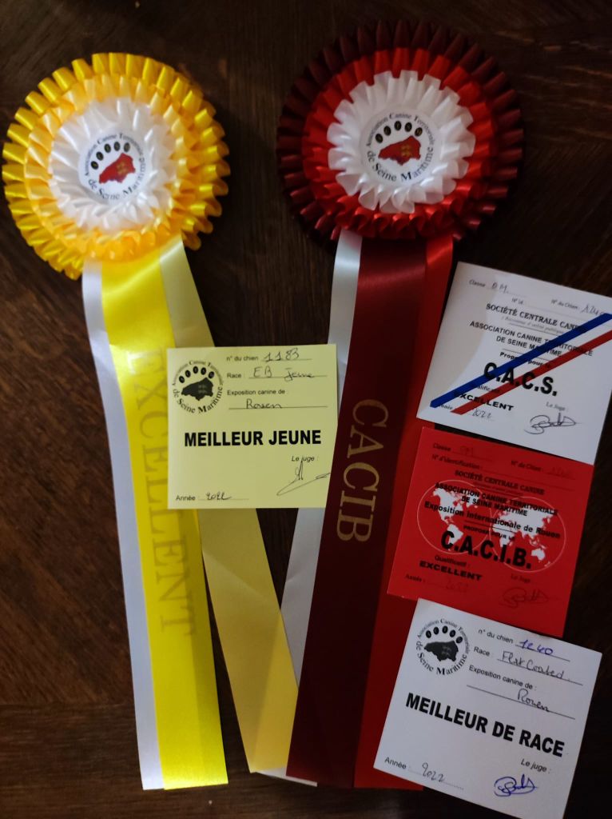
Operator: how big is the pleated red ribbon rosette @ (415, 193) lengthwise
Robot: ~45.2 cm
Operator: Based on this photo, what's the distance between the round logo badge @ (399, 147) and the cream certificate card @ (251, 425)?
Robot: ~18.7 cm
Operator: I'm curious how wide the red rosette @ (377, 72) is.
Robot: ~14.3 cm
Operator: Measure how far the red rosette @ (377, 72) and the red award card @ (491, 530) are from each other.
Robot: ~27.8 cm
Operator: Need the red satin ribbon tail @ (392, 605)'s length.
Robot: ~33.0 cm
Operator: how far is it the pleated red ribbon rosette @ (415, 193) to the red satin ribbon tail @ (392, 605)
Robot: ~24.3 cm
